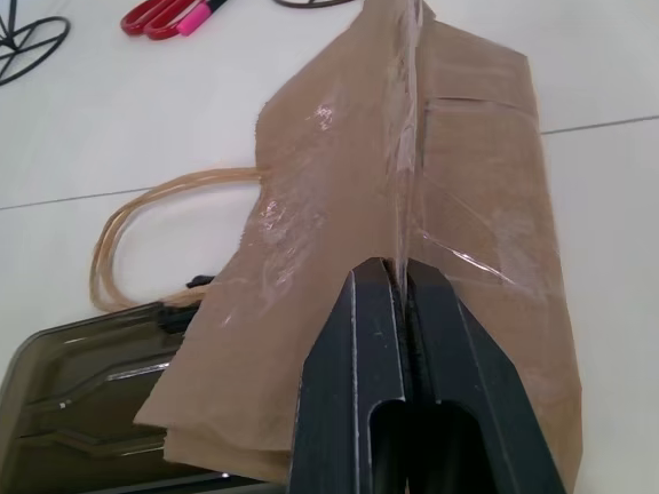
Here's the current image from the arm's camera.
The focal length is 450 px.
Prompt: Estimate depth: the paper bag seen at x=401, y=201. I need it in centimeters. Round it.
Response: 9 cm

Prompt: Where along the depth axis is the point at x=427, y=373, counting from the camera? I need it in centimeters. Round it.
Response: 6 cm

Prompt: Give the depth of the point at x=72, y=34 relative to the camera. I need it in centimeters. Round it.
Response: 49 cm

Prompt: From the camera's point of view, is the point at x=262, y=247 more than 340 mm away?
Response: no

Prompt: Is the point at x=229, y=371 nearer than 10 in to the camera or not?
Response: yes

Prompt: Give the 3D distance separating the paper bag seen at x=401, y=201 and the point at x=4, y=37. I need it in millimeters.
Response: 641 mm

